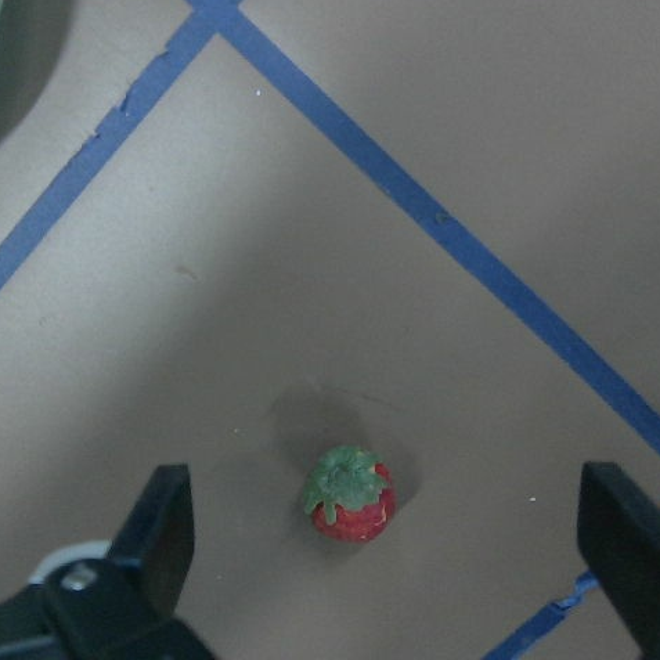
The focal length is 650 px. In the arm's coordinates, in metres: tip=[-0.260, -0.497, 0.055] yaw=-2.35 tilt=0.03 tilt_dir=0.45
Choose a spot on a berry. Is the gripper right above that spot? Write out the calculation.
Berry: pixel (349, 496)
Spot straight below the gripper: (379, 393)
Gap right in the image ≈ -0.010 m
Gap up in the image ≈ -0.031 m
Image right, in the arm's axes = (cos(yaw), sin(yaw)) = (cos(-2.35), sin(-2.35)) = (-0.703, -0.711)
Image up, in the arm's axes = (-sin(yaw), cos(yaw)) = (0.711, -0.703)
Move = gap right * image right + gap up * image up = -0.010 * (-0.703, -0.711) + (-0.031) * (0.711, -0.703) = (-0.015, 0.029) m
Goal = tip + move = (-0.260, -0.497) + (-0.015, 0.029) = (-0.275, -0.468) m
Length of the move = sqrt((-0.015)^2 + 0.029^2) = 0.033 m
Lined up (within 0.02 m)? 0.033 >= 0.02, so no
